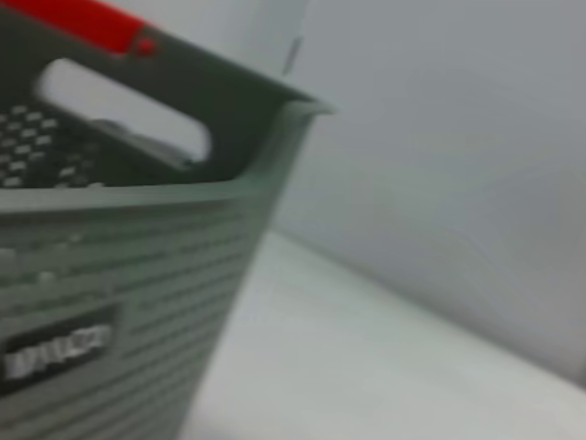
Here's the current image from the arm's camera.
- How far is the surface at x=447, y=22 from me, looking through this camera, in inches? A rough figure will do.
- about 35 in
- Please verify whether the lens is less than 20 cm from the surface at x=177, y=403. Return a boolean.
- false
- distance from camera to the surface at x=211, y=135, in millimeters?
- about 454 mm
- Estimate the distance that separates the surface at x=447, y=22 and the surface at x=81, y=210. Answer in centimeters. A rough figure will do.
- about 70 cm
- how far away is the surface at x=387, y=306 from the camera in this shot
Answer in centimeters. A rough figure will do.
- about 85 cm
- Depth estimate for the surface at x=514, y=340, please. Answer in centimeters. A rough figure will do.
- about 90 cm
